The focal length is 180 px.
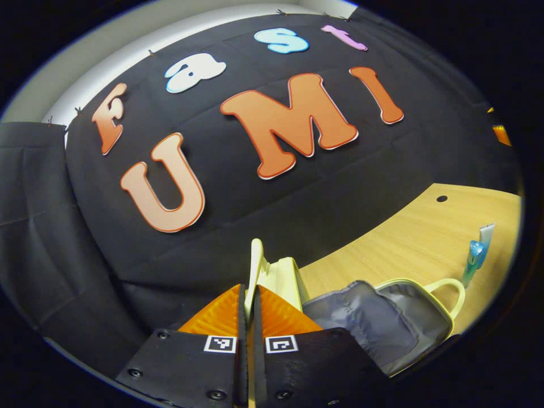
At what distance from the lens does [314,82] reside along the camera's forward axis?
0.382 meters

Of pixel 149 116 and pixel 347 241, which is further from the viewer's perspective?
pixel 347 241

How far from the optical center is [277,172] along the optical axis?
43.6 centimetres

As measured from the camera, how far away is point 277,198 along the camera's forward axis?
0.454 meters

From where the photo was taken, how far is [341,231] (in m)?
0.498

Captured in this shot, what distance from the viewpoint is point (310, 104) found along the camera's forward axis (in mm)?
400

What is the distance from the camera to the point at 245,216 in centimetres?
45.7

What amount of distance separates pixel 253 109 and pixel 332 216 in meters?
0.379

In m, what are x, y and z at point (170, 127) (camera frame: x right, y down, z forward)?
(-0.256, -0.233, 0.381)

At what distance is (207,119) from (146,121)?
186 millimetres

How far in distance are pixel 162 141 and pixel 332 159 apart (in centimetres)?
44.7

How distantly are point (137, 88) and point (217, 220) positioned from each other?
1.790 feet

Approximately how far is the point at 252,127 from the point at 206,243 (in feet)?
1.208

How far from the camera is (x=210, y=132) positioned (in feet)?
1.314

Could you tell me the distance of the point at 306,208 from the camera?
469mm

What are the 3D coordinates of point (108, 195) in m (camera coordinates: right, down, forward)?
(-0.511, -0.036, 0.400)

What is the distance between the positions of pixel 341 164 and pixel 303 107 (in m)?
0.192

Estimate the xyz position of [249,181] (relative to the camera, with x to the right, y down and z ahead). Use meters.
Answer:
(-0.055, -0.064, 0.437)

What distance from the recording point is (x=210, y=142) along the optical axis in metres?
0.406
